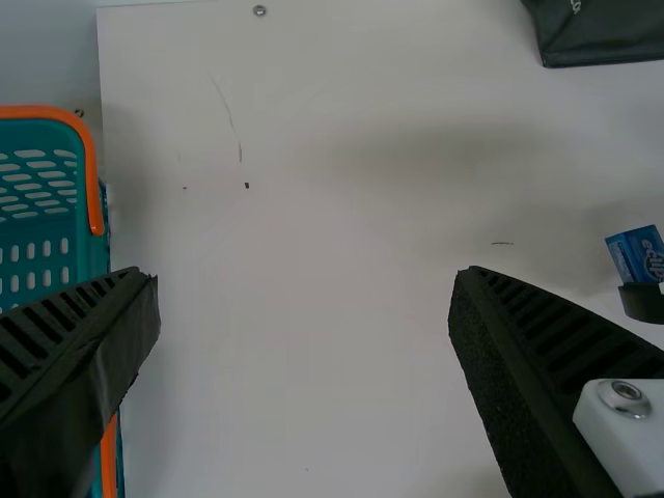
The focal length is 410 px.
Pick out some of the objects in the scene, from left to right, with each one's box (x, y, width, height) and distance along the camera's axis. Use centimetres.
teal plastic basket: [0, 107, 110, 206], 49.6 cm
black pouch: [522, 0, 142, 67], 42.8 cm

